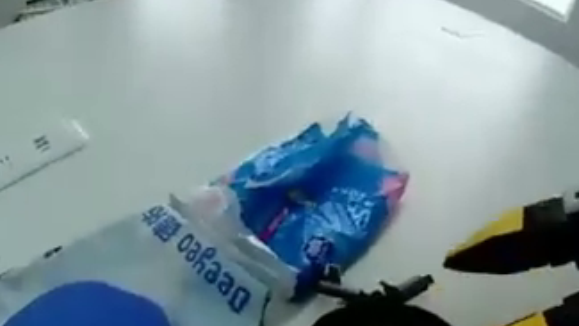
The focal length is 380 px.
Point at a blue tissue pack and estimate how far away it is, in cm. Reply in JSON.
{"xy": [312, 189], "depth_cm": 22.3}
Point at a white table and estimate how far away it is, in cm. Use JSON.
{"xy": [232, 47], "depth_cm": 41.9}
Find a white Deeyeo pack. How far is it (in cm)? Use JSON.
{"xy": [207, 278], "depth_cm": 18.7}
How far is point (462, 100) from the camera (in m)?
0.410
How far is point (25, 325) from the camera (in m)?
0.135
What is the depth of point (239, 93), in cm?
34.0
